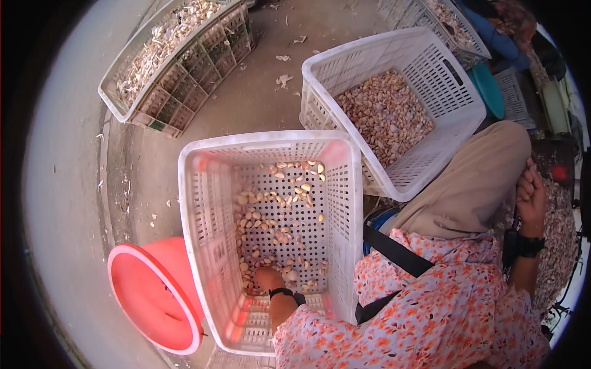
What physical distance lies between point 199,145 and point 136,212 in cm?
68.1

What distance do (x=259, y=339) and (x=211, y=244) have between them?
30.7 centimetres

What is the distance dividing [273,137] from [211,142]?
12.4 cm

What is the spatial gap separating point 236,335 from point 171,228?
50.0 centimetres

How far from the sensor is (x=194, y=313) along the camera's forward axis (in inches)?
12.58

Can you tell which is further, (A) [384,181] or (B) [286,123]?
(B) [286,123]

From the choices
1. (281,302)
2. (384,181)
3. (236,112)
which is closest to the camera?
(384,181)

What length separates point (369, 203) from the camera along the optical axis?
2.188 ft

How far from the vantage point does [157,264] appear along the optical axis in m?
0.315

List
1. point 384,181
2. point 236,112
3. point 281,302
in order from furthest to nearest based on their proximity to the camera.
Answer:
1. point 236,112
2. point 281,302
3. point 384,181

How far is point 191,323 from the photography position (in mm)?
311

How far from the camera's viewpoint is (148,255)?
31.8cm

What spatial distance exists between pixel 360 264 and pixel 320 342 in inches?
6.84

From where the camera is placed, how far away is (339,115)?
13.05 inches

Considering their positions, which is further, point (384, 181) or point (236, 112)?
point (236, 112)

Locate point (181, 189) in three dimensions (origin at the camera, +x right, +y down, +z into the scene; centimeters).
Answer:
(-25.2, -1.1, 31.7)

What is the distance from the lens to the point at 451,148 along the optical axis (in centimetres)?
37.5

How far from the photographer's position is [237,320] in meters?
0.478

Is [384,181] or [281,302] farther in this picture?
[281,302]

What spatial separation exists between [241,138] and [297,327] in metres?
0.344

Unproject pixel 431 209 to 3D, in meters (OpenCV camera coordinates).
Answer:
(0.215, 0.025, 0.279)

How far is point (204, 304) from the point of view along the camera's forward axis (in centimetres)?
33.6

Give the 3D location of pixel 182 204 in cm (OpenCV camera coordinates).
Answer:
(-24.9, 2.0, 31.8)
